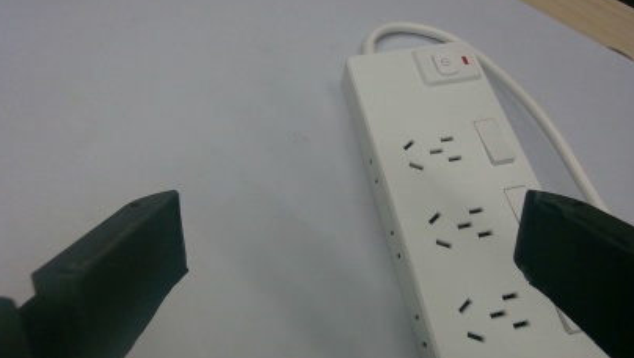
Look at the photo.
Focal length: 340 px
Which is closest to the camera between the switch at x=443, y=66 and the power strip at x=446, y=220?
The power strip is nearer.

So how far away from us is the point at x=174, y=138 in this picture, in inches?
It's about 8.5 in away.

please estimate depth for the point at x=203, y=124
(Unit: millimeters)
About 222 mm.

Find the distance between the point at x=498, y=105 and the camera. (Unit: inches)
Around 8.1 in.

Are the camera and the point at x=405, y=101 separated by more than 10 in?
no

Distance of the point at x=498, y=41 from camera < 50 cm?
yes

